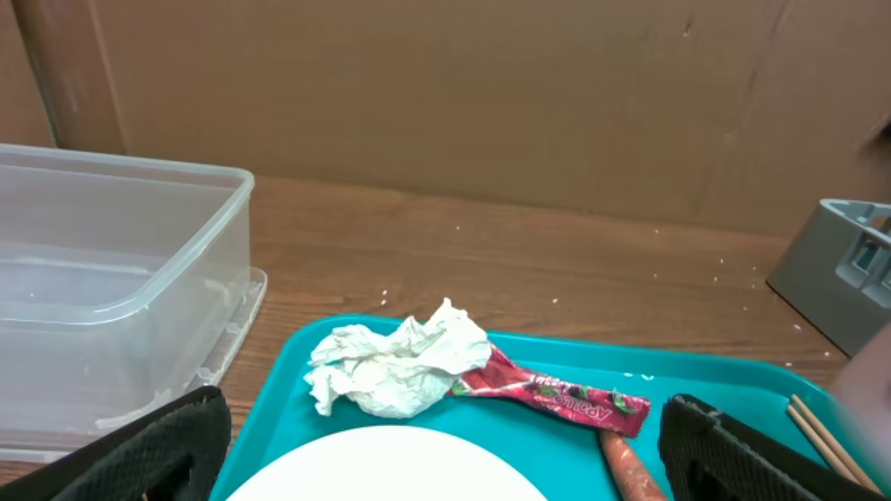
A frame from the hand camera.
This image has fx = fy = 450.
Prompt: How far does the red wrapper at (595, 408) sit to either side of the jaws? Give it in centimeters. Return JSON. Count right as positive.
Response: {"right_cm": 9.4}

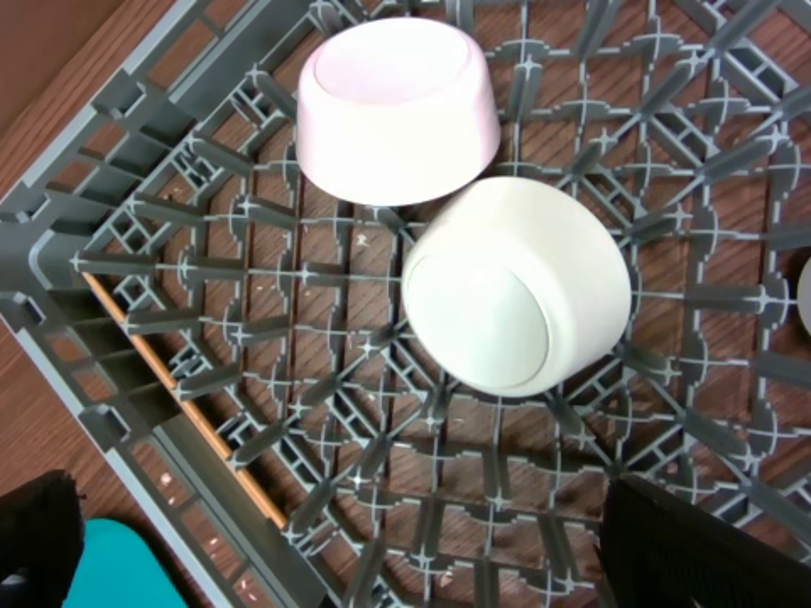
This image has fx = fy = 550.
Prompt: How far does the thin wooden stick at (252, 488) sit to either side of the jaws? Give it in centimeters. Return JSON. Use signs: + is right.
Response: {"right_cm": -6.3}

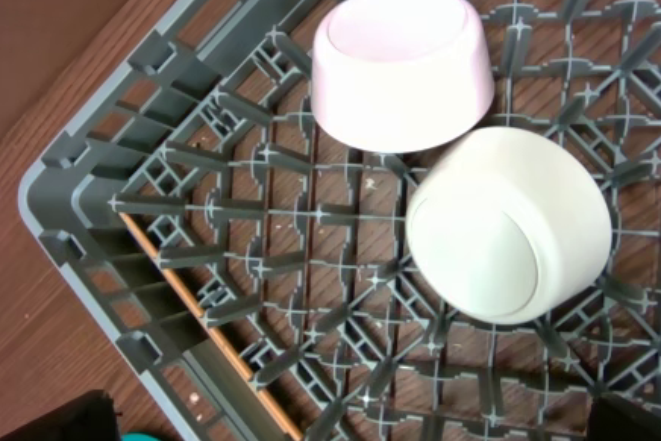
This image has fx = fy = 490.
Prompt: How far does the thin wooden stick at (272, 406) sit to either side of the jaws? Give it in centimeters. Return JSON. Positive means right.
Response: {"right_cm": -6.3}

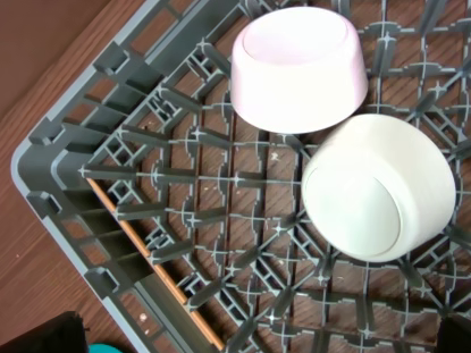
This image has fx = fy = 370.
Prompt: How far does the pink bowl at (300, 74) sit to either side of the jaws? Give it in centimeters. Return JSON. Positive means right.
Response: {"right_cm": 2.7}

